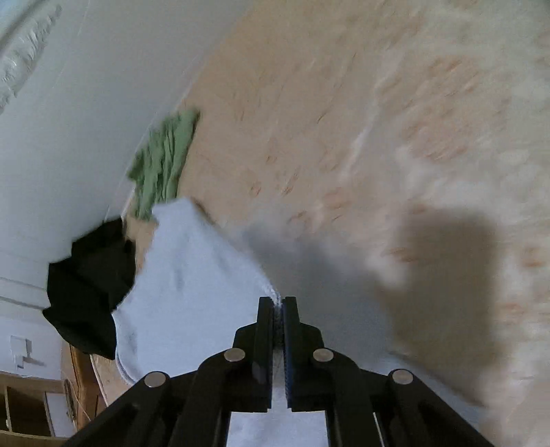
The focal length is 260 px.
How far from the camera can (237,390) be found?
0.056m

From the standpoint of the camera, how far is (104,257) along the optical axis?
0.513 m

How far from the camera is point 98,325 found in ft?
1.518

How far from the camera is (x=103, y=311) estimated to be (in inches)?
19.12

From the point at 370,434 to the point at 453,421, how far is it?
0.023 meters

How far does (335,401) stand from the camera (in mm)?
48

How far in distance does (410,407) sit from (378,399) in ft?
0.033

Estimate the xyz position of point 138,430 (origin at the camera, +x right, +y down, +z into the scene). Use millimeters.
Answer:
(-30, 41, 36)

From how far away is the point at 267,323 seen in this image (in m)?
0.082

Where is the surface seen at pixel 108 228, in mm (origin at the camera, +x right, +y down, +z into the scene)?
(-475, -28, 588)

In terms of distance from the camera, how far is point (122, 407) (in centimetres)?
4.2

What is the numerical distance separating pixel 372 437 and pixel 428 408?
0.060ft

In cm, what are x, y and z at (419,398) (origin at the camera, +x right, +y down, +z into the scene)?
(3.3, 3.8, 4.6)

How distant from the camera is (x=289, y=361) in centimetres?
6.5

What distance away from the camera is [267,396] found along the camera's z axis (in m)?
0.055
